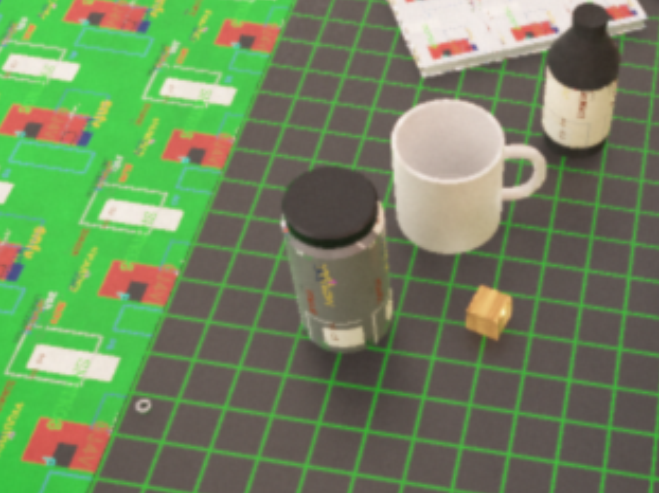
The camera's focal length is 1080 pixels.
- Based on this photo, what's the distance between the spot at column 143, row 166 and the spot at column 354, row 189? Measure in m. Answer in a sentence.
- That's roughly 1.130 metres.
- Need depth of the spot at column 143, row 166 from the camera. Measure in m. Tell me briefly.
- Around 1.845 metres.
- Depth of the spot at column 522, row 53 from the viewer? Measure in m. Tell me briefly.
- 1.041 metres from the camera.
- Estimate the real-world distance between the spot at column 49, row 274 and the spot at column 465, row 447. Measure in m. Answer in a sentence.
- I get 1.067 metres.
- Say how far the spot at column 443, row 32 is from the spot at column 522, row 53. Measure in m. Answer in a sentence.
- It comes to 0.077 metres.
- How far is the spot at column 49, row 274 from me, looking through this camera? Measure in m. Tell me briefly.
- 1.727 metres or so.
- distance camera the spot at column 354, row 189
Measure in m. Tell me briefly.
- Roughly 0.762 metres.
